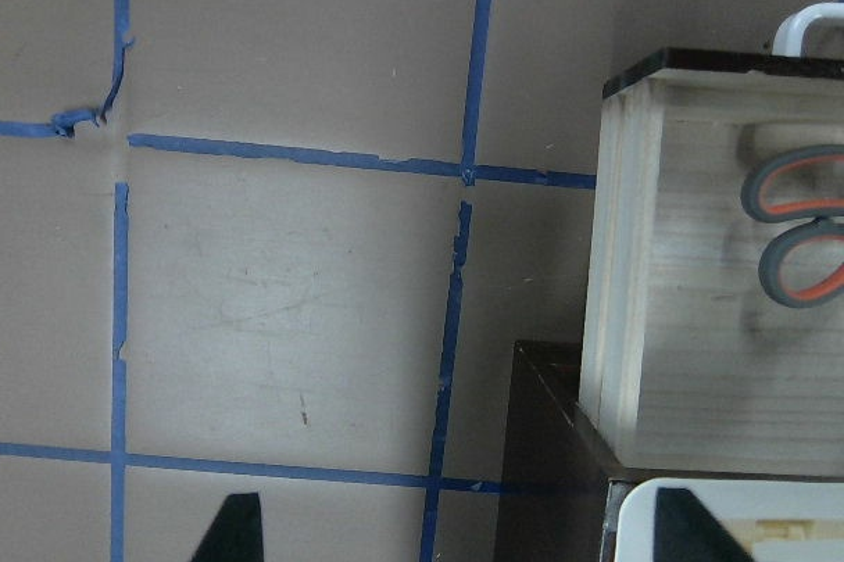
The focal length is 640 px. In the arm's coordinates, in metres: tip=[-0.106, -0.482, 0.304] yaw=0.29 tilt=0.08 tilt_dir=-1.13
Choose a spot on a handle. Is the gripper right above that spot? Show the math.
Handle: at (790, 38)
Spot straight below the gripper: (415, 277)
Gap right in the picture: about 0.209 m
Gap up in the picture: about 0.151 m
Picture right, in the arm's axes = (cos(yaw), sin(yaw)) = (cos(0.29), sin(0.29)) = (0.958, 0.286)
Picture up, in the arm's axes = (-sin(yaw), cos(yaw)) = (-0.286, 0.958)
Move = gap right * picture right + gap up * picture up = 0.209 * (0.958, 0.286) + 0.151 * (-0.286, 0.958) = (0.157, 0.204) m
New position = tip + move = (-0.106, -0.482) + (0.157, 0.204) = (0.051, -0.278) m
Distance to move = sqrt(0.157^2 + 0.204^2) = 0.257 m
Lined up (within 0.02 m)? 0.257 >= 0.02, so no
